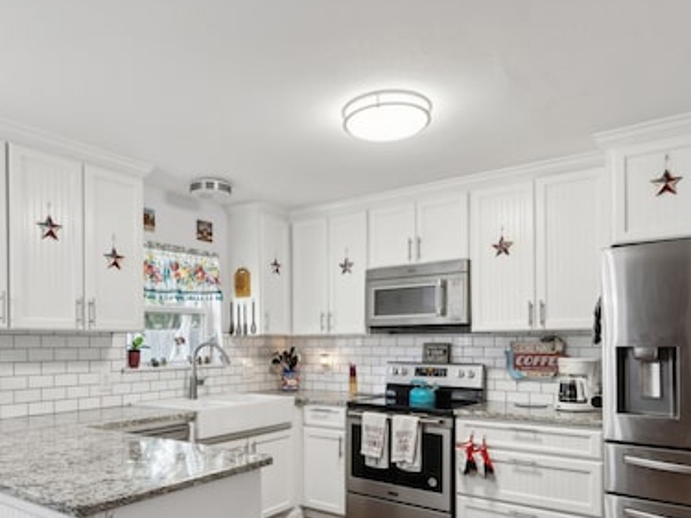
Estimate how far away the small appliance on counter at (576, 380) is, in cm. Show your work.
Edges: (578, 357), (578, 411)
Physical size ≈ 31.6 cm
Apparent size = 411 - 357 = 54 px
Focal length ≈ 560 px
Depth = focal length × physical size / apparent size = 560 × 31.6 / 54 = 327.7 cm
